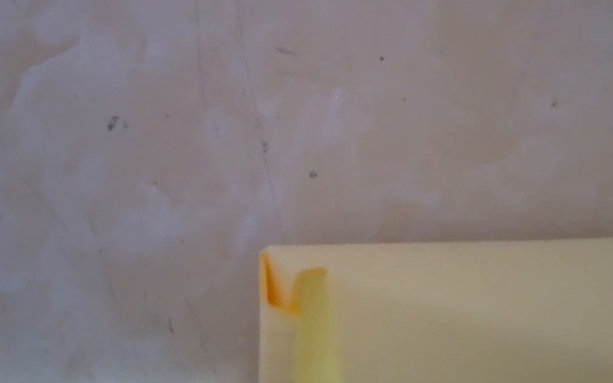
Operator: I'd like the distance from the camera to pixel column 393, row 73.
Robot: 12.6 centimetres.
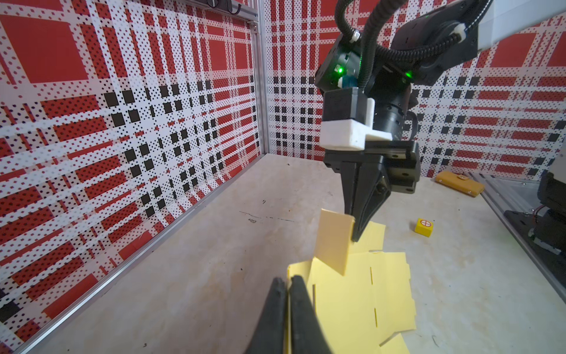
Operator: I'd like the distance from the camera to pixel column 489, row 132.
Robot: 60.9 centimetres.
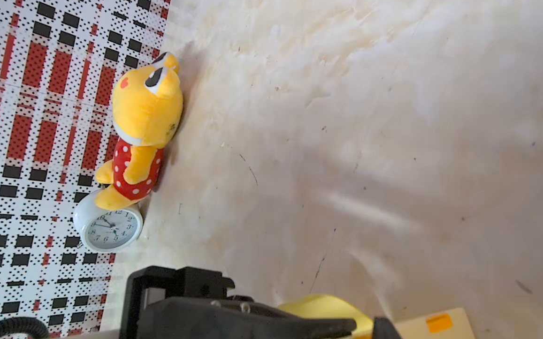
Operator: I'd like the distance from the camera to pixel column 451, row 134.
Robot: 15.4 centimetres.
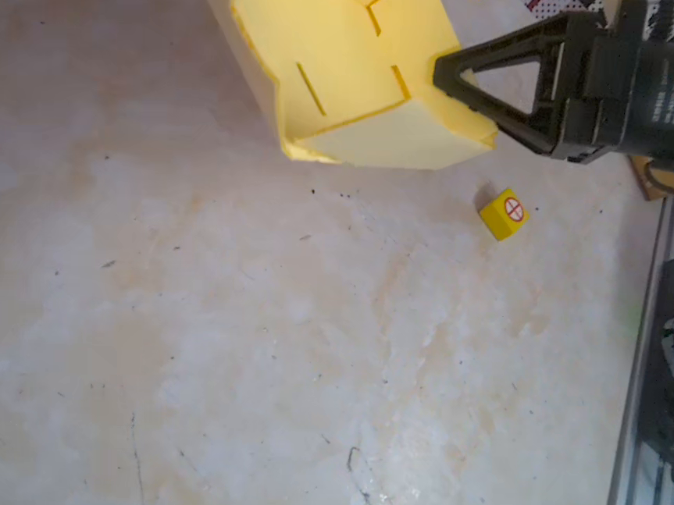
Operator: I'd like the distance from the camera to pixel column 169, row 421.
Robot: 27.3 centimetres.
